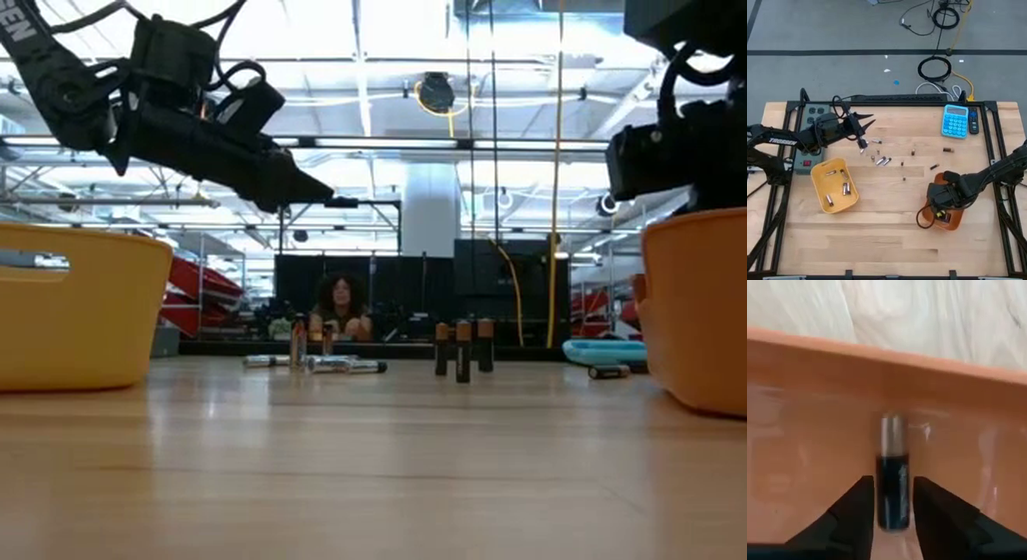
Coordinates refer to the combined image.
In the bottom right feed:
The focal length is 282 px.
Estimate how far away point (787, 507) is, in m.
0.127
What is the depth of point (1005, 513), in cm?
13.0
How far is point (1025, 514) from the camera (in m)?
0.130
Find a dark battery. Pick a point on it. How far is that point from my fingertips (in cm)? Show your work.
Where the fingertips would meet: at (895, 484), depth: about 10.9 cm
Dark battery: at (892, 466), depth: about 11.7 cm
Ahead = object depth - fingertip depth = 11.7 - 10.9 = 0.8 cm
Right of the fingertips: about 0.0 cm
Down from the fingertips: about -0.6 cm
Distance = sqrt(ahead^2 + right^2 + down^2) = sqrt(0.8^2 + 0.0^2 + (-0.6)^2) = 1.0 cm
